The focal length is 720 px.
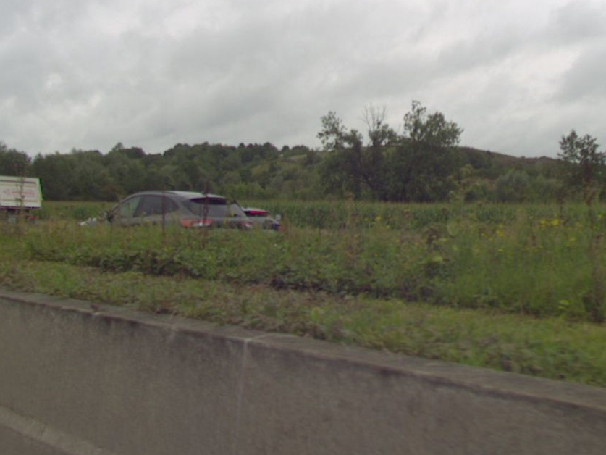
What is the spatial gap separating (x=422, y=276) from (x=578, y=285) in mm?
1102

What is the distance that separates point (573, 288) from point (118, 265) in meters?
4.08

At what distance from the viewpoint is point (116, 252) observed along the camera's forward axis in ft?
21.9

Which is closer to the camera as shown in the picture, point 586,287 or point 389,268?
point 586,287

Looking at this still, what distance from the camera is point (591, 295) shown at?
3768 millimetres

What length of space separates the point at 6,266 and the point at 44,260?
47cm

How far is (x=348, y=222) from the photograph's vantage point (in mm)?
5772

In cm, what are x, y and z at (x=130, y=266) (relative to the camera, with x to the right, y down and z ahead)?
(-152, 33, 652)

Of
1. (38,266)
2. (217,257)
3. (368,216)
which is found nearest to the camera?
(368,216)

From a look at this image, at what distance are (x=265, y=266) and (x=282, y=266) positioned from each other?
303 mm

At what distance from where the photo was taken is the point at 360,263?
4791mm

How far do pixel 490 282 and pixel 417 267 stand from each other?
0.60 m

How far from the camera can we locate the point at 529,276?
3996 millimetres

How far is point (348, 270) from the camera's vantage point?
5.32 m

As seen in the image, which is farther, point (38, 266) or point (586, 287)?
point (38, 266)

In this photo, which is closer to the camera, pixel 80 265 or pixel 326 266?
pixel 326 266

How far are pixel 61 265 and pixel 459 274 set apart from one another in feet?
12.7

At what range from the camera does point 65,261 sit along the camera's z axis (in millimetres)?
7182

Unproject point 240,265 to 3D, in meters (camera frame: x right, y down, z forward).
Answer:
(-0.50, 0.29, 5.82)

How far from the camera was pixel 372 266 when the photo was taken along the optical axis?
5.00m

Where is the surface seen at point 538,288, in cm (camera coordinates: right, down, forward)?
(129, 32, 391)

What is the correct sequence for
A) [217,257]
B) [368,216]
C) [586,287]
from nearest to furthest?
1. [586,287]
2. [368,216]
3. [217,257]

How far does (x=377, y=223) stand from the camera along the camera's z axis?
225 inches
